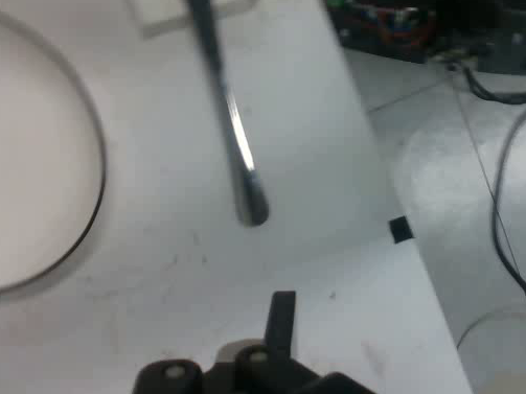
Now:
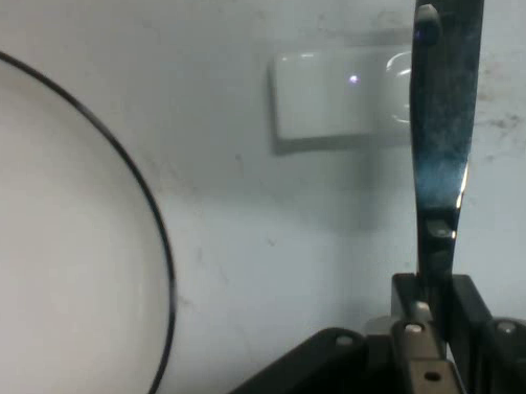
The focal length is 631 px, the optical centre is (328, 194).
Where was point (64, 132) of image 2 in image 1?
[10, 50]
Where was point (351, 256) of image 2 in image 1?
[209, 95]
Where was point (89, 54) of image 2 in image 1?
out of view
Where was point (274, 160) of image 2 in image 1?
[144, 42]
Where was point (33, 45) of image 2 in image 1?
out of view
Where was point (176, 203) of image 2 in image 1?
[90, 82]
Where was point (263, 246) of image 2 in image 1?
[151, 99]
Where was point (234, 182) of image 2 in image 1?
[123, 61]
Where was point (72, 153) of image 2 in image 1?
[18, 62]
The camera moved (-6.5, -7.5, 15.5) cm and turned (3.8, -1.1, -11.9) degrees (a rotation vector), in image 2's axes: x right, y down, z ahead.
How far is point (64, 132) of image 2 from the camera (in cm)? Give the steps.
Same point in image 1: (10, 50)
Lens distortion: small
With the camera's turn undone = (10, 50) rotated by (-3.8, 1.1, 11.9) degrees = (61, 35)
Parallax in y = 35 - 132 = -97 px
Pixels from centre = 35 - 194 = -159 px
Depth = (focal length * move down - pixels from centre * move ahead) / parallax = (631 * (-7.5) - (-159) * 15.5) / (-97) = (-4732.5 - (-2464.5)) / (-97) = -2268 / (-97) = 23.4 cm
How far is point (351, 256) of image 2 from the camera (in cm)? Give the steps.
Same point in image 1: (209, 95)
Lens distortion: small
With the camera's turn undone = (209, 95) rotated by (-3.8, 1.1, 11.9) degrees = (241, 117)
Parallax in y = 117 - 256 = -139 px
Pixels from centre = 117 - 194 = -77 px
Depth = (focal length * move down - pixels from centre * move ahead) / parallax = (631 * (-7.5) - (-77) * 15.5) / (-139) = (-4732.5 - (-1193.5)) / (-139) = -3539 / (-139) = 25.5 cm
